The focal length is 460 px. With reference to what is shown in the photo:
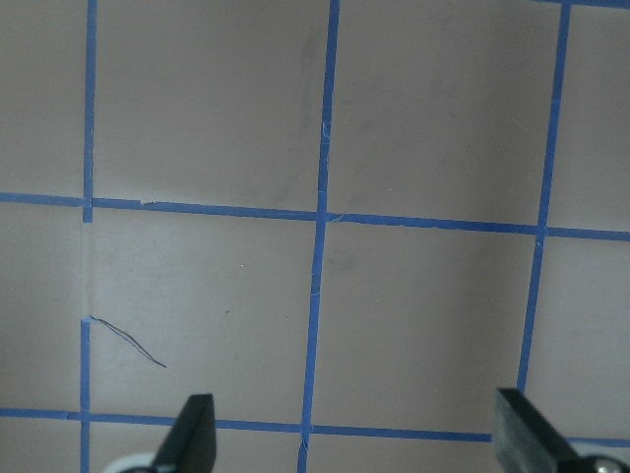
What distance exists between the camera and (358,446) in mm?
520

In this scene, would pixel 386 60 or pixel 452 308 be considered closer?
pixel 386 60

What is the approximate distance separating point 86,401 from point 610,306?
1.942ft

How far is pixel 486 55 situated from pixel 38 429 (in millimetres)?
634

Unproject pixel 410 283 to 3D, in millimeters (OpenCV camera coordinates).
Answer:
(102, 51, 499)

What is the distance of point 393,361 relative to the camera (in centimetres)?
50.9

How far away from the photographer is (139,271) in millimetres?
492

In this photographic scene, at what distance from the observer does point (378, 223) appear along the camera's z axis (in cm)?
49.0

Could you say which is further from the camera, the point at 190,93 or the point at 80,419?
the point at 80,419

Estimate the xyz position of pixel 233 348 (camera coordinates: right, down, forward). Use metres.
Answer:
(-0.092, 0.123, 0.504)

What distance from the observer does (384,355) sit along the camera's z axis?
50.8 cm

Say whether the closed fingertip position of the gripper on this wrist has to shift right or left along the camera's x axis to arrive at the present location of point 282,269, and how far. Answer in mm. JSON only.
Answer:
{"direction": "left", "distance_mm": 50}

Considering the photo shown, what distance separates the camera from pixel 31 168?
0.477 meters

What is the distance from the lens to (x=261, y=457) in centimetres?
51.9

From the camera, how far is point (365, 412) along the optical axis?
0.515 metres

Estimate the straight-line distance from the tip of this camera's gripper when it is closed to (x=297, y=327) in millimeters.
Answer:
347

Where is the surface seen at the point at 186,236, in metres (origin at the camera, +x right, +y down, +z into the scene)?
(-0.139, 0.000, 0.489)

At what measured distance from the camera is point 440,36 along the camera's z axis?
1.538 feet

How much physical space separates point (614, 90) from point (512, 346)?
0.293 m

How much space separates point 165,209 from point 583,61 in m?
0.463

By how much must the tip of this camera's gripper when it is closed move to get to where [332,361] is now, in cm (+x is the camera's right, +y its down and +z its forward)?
(0.5, 8.0, 34.7)

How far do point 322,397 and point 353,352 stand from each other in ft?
0.206

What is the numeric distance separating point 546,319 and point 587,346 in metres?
0.057

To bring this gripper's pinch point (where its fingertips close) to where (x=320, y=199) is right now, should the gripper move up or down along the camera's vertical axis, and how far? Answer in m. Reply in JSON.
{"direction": "up", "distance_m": 0.097}
